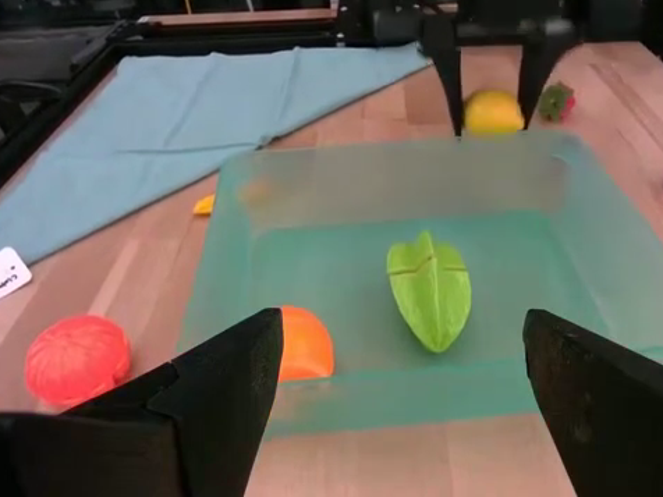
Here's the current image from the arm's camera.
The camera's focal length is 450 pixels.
(1) distance gripper fingertips→the orange ball seen at (77, 355)? Tell me briefly.
Solution: Measured from the fingertips, the orange ball seen at (77, 355) is 21.5 centimeters away.
